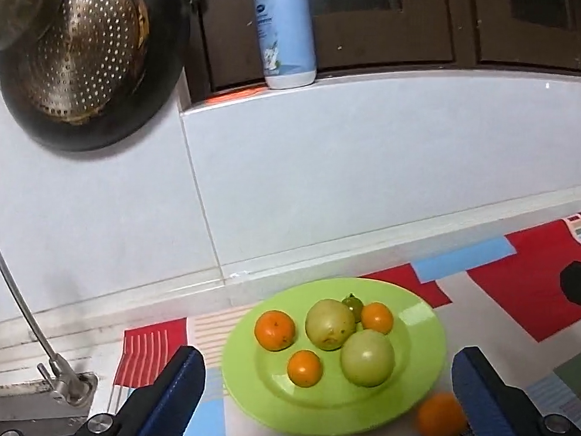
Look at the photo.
Operator: Depth-wise, which is further back, the green plate near <333, 407> or the small orange fruit near <275, 330>?
Robot: the small orange fruit
Operator: The green plate near <333, 407> and the soap bottle near <281, 4>: distance?
Robot: 395 mm
Operator: How far is the soap bottle near <281, 4> from me, looking through this camera?
Robot: 311 mm
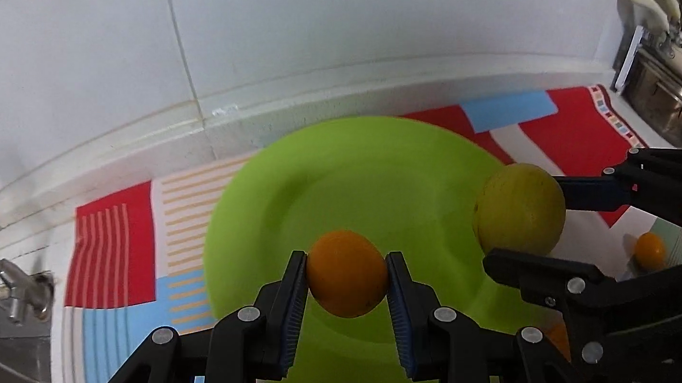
Operator: Depth-wise, which is further back, the small orange fruit near <348, 279> or the green plate near <401, 182>?
Robot: the green plate
Operator: The small green fruit near <520, 206> and the small orange fruit near <348, 279>: distance?
Robot: 76 mm
Operator: How far is the small green fruit near <520, 206> from me, looking through this camera?
Robot: 106 mm
